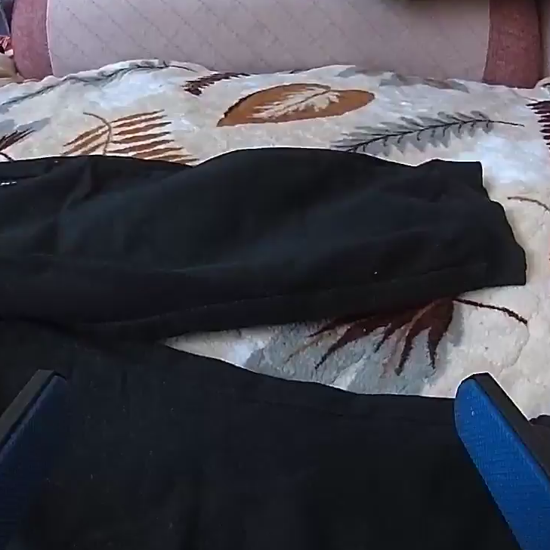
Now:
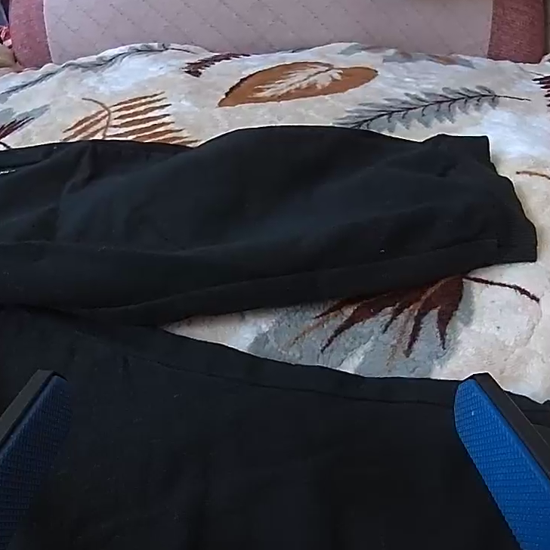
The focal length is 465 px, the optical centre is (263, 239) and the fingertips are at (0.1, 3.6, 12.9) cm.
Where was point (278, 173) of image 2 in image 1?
[273, 194]
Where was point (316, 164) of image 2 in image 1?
[310, 186]
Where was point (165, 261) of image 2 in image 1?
[158, 274]
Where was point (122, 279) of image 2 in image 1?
[115, 292]
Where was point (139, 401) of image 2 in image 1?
[133, 414]
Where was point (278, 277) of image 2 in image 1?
[273, 297]
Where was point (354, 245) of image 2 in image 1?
[345, 263]
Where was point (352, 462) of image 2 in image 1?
[337, 480]
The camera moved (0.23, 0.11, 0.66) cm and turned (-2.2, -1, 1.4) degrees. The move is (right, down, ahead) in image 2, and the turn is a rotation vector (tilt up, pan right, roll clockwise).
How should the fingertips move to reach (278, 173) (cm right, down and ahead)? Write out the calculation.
In image 1: (273, 194)
Lens distortion: small
Corrected for the turn = (273, 194) rotated by (2.2, 1, -1.4) degrees = (280, 176)
Shift in y = 176 - 173 = 3 px, too small to triangulate
Depth ≈ 27.6 cm
Right of the camera = (x - centre x) × depth / focal length = (278 - 263) × 27.6 / 465 = 0.9 cm
Down from the camera = (y - centre y) × depth / focal length = (173 - 239) × 27.6 / 465 = -3.9 cm
From the fingertips = (right, down, depth) - fingertips = (0.9, -3.9, 27.6) - (0.1, 3.6, 12.9) = (0.8, -7.5, 14.7) cm
Between the fingers? no
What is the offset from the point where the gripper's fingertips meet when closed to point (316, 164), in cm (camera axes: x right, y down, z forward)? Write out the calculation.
In image 1: (310, 186)
Lens distortion: small
Corrected for the turn = (310, 186) rotated by (2.2, 1, -1.4) degrees = (317, 166)
Shift in y = 166 - 164 = 2 px, too small to triangulate
Depth ≈ 28.3 cm
Right of the camera = (x - centre x) × depth / focal length = (316 - 263) × 28.3 / 465 = 3.2 cm
Down from the camera = (y - centre y) × depth / focal length = (164 - 239) × 28.3 / 465 = -4.6 cm
From the fingertips = (right, down, depth) - fingertips = (3.2, -4.6, 28.3) - (0.1, 3.6, 12.9) = (3.1, -8.2, 15.4) cm
Between the fingers? no
